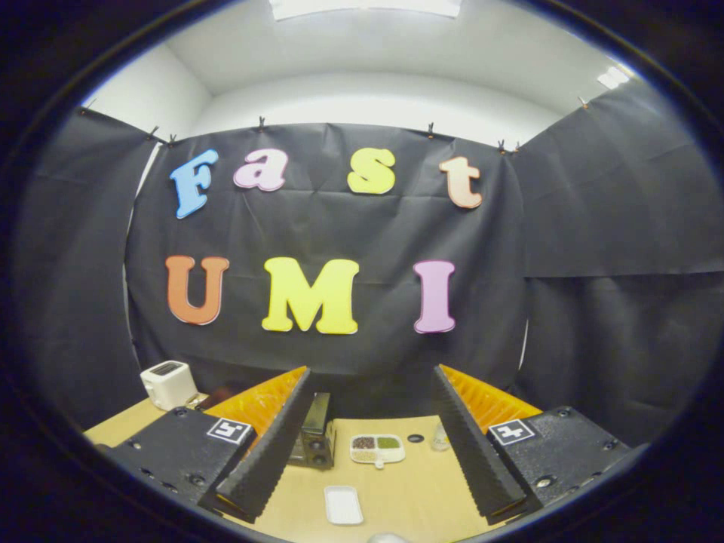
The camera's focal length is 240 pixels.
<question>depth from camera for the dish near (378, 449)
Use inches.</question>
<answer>20.8 inches.</answer>
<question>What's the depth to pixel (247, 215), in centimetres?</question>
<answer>86.9 centimetres.</answer>
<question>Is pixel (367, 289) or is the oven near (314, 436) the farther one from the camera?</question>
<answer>Pixel (367, 289).</answer>
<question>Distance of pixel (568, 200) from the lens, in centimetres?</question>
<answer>58.4 centimetres.</answer>
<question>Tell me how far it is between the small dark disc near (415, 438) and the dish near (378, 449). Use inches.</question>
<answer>5.4 inches.</answer>
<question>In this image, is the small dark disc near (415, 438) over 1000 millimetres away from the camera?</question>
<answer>No.</answer>
